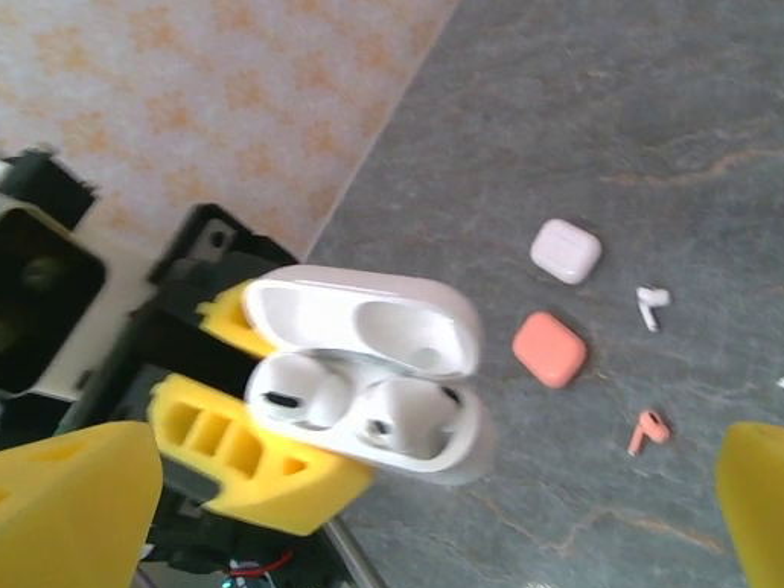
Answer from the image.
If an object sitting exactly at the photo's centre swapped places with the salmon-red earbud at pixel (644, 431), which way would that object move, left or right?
right
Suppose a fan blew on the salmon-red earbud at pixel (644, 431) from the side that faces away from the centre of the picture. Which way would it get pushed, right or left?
left
